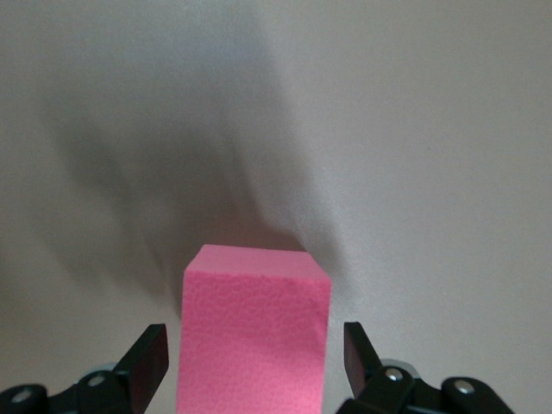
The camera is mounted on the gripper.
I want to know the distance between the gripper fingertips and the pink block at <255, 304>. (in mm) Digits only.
42
